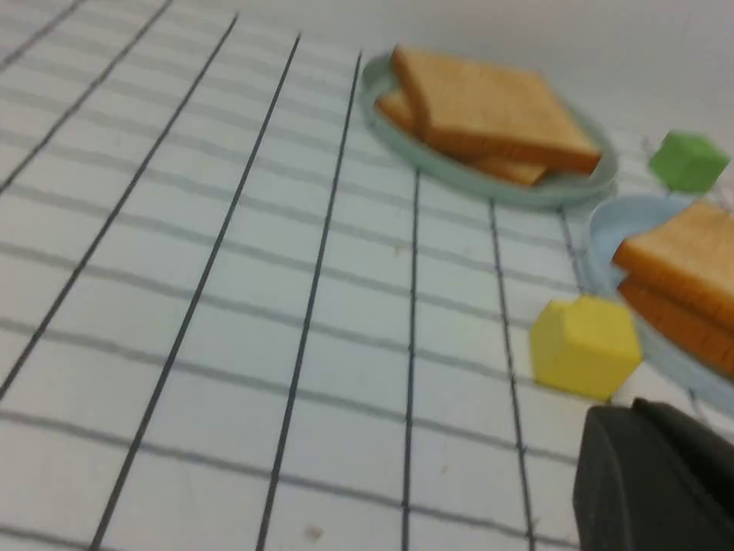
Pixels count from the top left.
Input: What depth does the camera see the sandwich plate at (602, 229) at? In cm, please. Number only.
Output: 42.8
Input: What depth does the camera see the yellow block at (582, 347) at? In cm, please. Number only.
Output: 29.6
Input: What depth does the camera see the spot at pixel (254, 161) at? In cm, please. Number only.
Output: 38.6
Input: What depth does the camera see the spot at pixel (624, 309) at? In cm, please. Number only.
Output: 32.1
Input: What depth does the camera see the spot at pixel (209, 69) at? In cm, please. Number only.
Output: 45.2
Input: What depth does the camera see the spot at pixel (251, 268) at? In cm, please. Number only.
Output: 32.0
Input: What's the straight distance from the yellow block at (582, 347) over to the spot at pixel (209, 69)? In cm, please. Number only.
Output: 29.9
